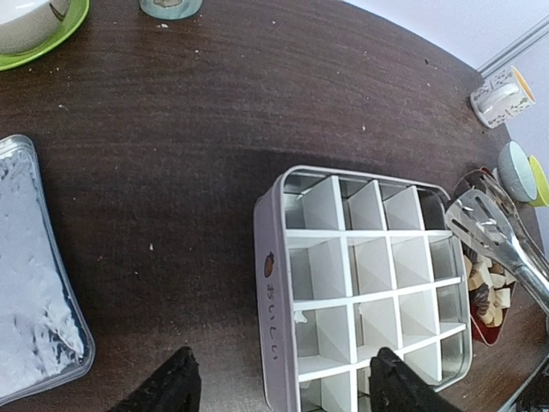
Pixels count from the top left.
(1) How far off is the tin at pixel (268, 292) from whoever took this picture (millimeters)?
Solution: About 188 millimeters.
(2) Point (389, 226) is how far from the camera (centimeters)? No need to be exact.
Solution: Estimated at 26 centimeters.
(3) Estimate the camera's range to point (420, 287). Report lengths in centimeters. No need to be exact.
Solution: About 21 centimeters from the camera.
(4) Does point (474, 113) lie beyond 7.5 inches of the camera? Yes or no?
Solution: yes
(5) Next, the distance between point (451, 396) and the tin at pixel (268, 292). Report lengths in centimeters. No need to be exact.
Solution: Somewhere around 27 centimeters.
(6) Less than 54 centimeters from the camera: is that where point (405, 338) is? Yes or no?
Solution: yes
